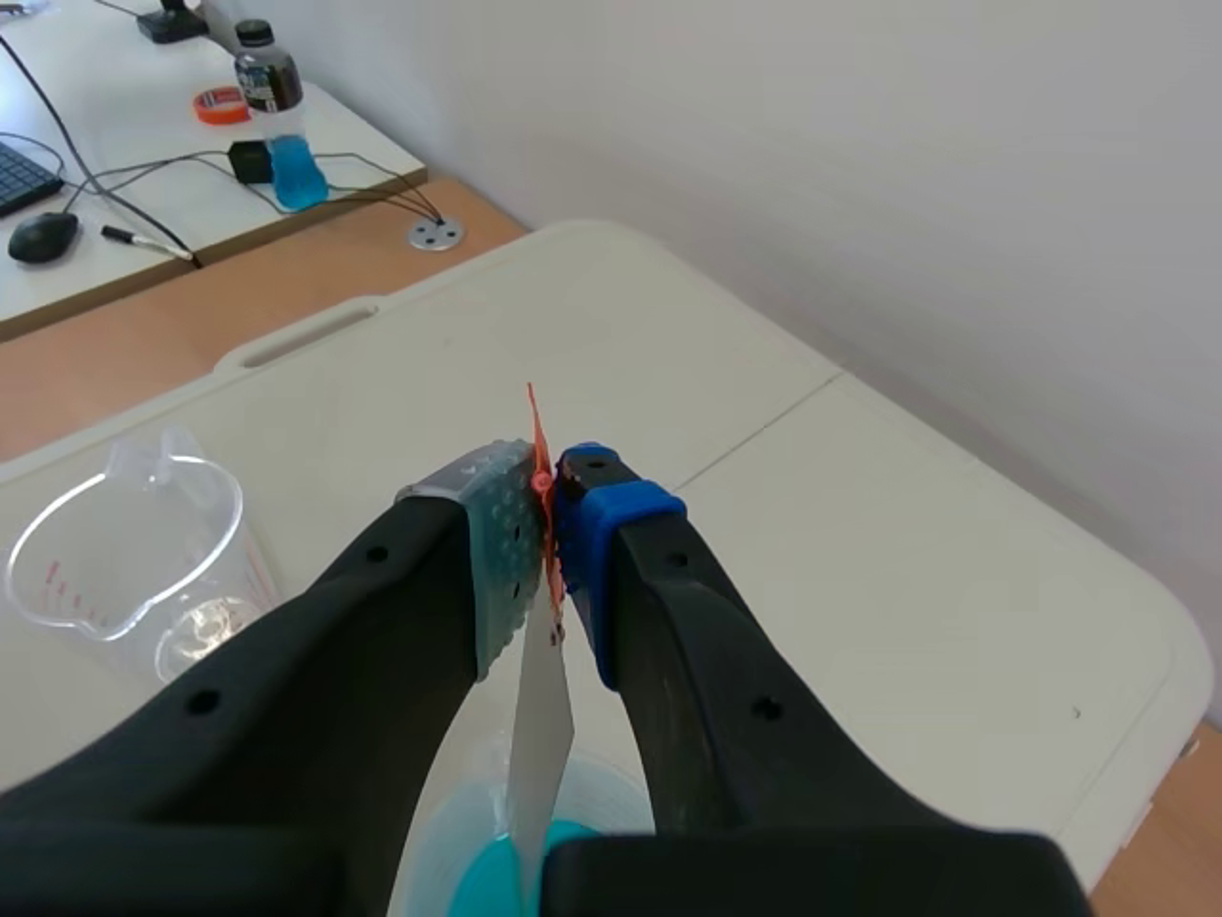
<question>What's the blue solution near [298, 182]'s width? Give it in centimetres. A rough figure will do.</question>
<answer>6cm</answer>
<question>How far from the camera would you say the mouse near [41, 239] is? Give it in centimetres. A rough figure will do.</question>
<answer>90cm</answer>
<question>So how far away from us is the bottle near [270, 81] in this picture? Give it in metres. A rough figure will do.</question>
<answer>0.87m</answer>
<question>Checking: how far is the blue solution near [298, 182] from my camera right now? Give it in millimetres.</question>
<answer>985mm</answer>
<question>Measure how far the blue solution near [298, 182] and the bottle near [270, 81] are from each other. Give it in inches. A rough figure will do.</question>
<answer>6in</answer>
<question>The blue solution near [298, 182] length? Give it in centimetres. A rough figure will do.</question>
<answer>9cm</answer>
